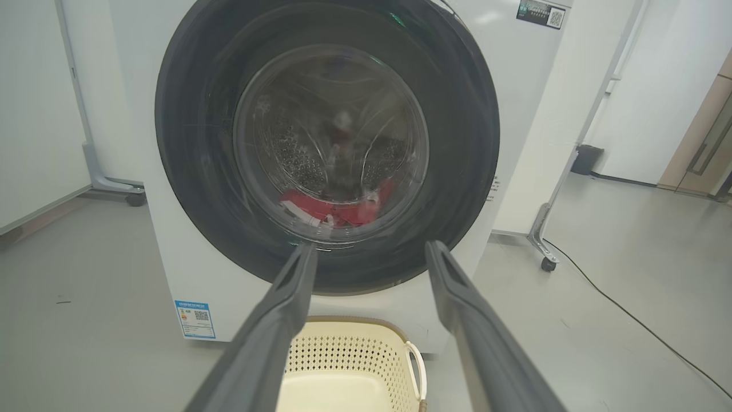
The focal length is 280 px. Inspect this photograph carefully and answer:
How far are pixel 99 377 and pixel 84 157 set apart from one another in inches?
22.95

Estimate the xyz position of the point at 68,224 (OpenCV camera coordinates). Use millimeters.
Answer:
(-705, 66, 630)

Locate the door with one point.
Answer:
(189, 143)

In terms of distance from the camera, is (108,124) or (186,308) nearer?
(186,308)

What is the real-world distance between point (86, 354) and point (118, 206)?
428 mm

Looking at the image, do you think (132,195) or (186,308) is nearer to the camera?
(186,308)

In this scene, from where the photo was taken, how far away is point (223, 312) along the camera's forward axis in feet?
1.449

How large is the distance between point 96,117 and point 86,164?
13.4 centimetres

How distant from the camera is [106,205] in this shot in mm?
714

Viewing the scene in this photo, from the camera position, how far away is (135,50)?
26.1 centimetres

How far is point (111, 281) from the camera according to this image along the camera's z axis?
0.537 metres

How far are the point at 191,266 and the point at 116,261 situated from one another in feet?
1.108

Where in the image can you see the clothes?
[343, 209]

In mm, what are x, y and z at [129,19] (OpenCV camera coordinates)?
(-219, -163, 247)

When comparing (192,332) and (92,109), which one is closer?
(192,332)

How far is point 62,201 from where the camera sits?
66.5 cm

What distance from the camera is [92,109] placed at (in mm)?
666

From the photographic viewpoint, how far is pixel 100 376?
401 mm

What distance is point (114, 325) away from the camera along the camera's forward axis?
469mm
